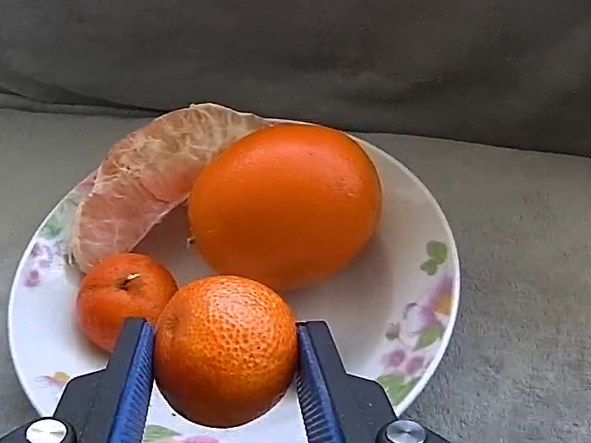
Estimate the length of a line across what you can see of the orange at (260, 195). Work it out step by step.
Real size ≈ 7.0 cm
Endpoints: (198, 177), (375, 230)
Size in the image = √((375 - 198)² + (230 - 177)²) = 185 px
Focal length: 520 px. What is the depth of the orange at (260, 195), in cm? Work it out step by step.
Distance from the camera = focal length · real size / size in the image = 520 · 7.0 / 185 = 19.7 cm
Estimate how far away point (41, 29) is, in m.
0.31
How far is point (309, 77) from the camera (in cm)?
28.3
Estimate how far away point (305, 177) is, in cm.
18.1
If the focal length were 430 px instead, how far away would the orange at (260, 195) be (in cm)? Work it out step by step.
Distance from the camera = focal length · real size / size in the image = 430 · 7.0 / 185 = 16.3 cm
